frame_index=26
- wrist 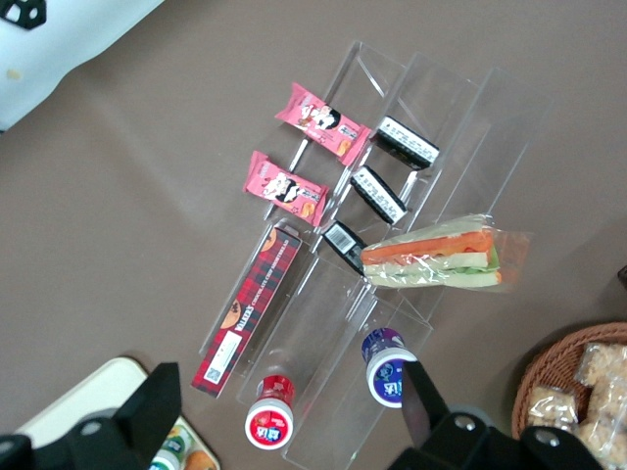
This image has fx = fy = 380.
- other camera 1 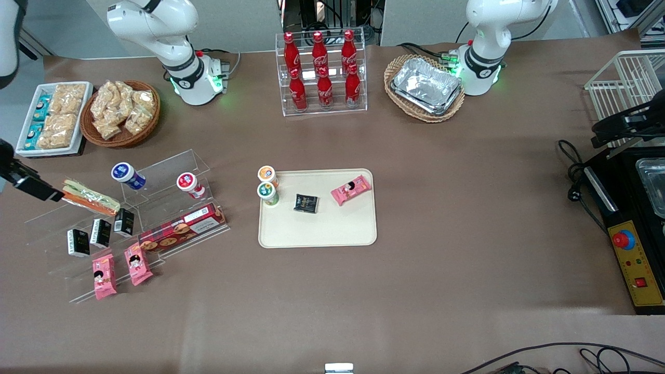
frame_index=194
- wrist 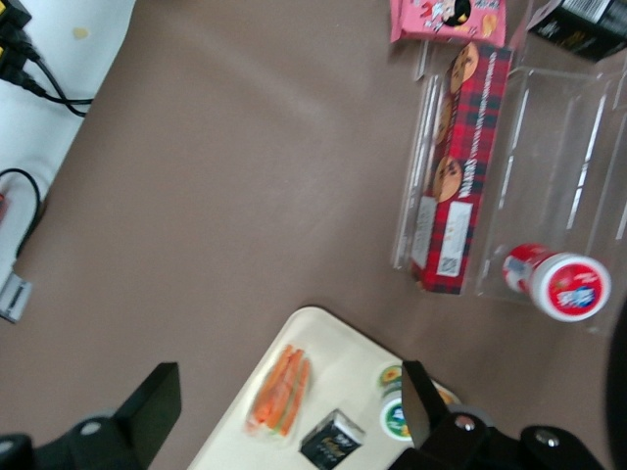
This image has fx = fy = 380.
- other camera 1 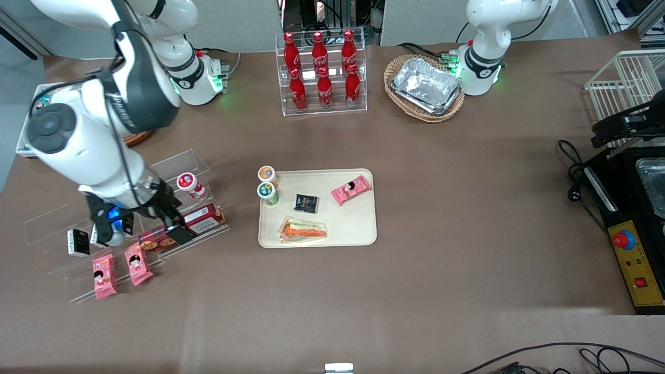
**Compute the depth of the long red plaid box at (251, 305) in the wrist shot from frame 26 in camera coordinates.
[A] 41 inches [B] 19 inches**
[B] 19 inches

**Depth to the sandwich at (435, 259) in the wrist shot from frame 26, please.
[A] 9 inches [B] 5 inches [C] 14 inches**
[C] 14 inches

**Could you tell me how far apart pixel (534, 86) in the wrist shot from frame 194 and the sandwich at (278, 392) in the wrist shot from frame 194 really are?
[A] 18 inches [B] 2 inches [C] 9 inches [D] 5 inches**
[A] 18 inches

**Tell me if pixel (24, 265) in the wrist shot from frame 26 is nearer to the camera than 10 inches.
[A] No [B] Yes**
[A] No

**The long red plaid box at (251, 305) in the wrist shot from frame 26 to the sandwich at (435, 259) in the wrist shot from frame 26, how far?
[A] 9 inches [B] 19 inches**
[A] 9 inches

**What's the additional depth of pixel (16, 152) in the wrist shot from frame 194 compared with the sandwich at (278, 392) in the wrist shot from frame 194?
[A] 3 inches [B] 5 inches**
[A] 3 inches

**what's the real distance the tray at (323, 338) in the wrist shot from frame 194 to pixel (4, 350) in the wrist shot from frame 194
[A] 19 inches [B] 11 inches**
[A] 19 inches

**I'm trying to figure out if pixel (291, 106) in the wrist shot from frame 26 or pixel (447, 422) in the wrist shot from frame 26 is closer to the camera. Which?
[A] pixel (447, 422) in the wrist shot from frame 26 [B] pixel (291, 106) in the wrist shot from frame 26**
[A] pixel (447, 422) in the wrist shot from frame 26

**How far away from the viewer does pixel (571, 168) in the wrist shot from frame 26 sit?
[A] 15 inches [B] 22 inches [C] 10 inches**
[B] 22 inches

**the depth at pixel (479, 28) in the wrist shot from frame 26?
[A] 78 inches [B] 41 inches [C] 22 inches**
[C] 22 inches

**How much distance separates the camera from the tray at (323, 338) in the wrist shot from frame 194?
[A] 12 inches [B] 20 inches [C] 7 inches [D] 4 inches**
[B] 20 inches

